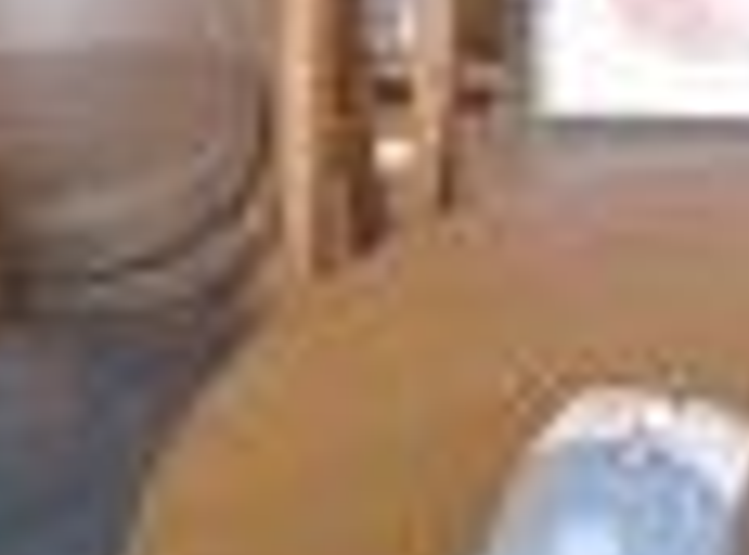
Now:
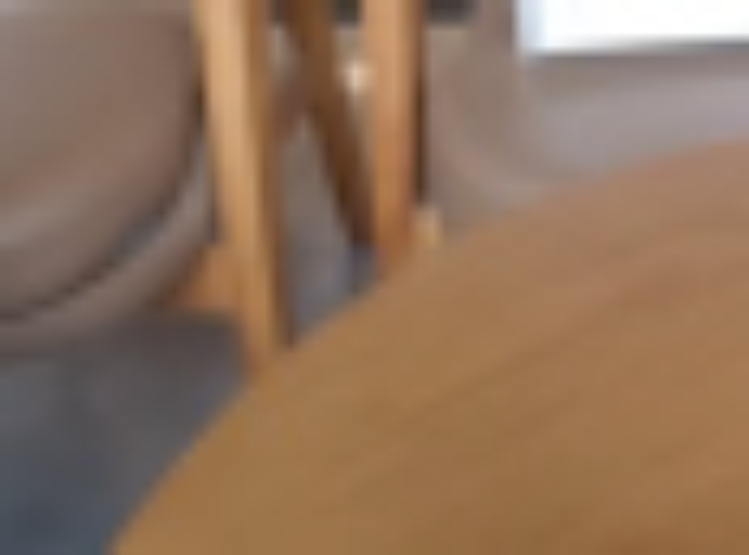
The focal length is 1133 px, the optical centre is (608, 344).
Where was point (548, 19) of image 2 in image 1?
[561, 89]
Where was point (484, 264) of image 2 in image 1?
[504, 217]
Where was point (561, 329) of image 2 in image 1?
[555, 255]
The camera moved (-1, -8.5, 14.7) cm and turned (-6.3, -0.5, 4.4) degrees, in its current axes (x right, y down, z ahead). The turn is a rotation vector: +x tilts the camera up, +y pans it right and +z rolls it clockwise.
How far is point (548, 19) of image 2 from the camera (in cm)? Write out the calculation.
Match in image 1: (561, 89)
Lens distortion: too large to triangulate
Estimated depth ~ 68.5 cm
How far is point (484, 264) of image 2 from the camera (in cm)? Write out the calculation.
Match in image 1: (504, 217)
Lens distortion: small
Without the rotation = (504, 217) rotated by (6.3, 0.5, -4.4) degrees = (498, 97)
Shift in y = 97 - 264 = -167 px
Pixels from centre = 97 - 344 = -247 px
Depth = (focal length * move down - pixels from centre * move ahead) / shift = (1133 * (-8.5) - (-247) * 14.7) / (-167) = (-9630.5 - (-3630.9)) / (-167) = -5999.6 / (-167) = 35.9 cm
